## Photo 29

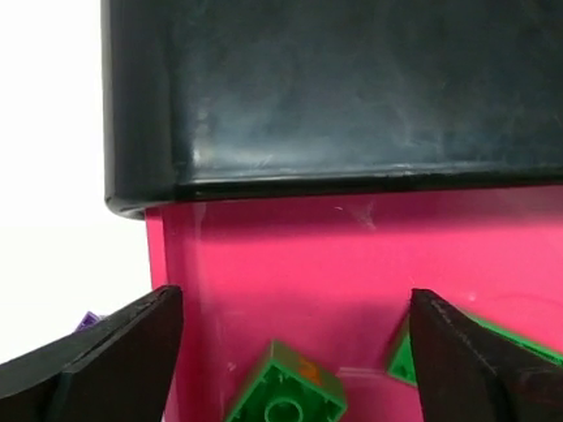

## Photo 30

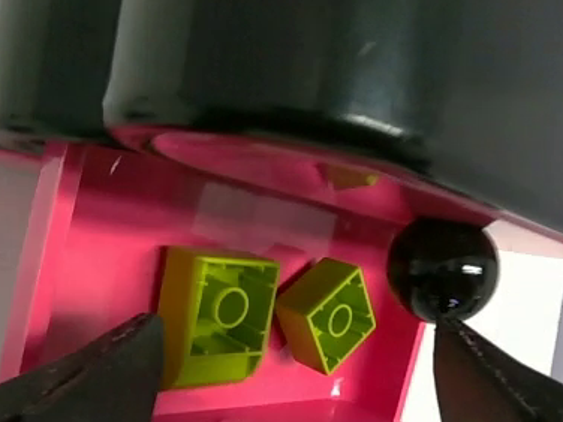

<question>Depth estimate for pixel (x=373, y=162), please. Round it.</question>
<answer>Maybe 9 centimeters.</answer>
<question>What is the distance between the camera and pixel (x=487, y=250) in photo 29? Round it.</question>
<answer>Close to 18 centimeters.</answer>
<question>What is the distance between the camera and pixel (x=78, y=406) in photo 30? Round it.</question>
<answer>Maybe 10 centimeters.</answer>
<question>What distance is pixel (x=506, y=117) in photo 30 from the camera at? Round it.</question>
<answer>Roughly 11 centimeters from the viewpoint.</answer>
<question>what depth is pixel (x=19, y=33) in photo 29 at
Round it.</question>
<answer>33 centimeters, roughly.</answer>
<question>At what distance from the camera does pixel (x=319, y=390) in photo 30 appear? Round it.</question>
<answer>It's roughly 25 centimeters from the lens.</answer>
